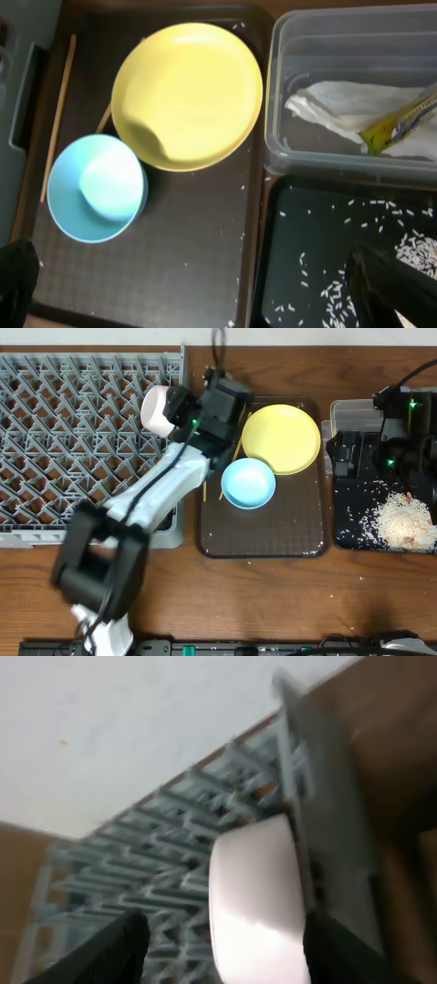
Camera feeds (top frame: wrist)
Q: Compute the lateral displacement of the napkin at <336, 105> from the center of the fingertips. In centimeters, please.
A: 15.2 centimetres right
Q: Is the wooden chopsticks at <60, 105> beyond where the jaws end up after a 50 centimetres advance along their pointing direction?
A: no
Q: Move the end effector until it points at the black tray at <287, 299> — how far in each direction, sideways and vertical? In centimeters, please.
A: 10.2 centimetres right / 20.2 centimetres down
